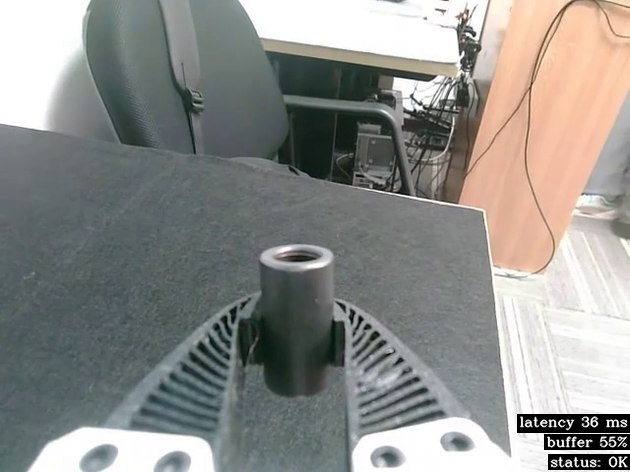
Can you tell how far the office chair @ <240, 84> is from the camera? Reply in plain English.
About 26.3 in.
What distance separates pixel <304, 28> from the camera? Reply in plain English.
Pixel <304, 28> sits about 34.4 in away.
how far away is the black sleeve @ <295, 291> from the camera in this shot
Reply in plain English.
Roughly 4.4 in.
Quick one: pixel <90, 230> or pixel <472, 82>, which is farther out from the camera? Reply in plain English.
Pixel <472, 82> is farther.
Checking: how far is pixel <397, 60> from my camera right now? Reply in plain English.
Maybe 31.5 in.
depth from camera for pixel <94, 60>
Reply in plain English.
19.0 in or so.
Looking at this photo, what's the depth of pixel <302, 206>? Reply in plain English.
Around 14.6 in.
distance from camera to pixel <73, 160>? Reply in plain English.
Depth: 15.7 in.
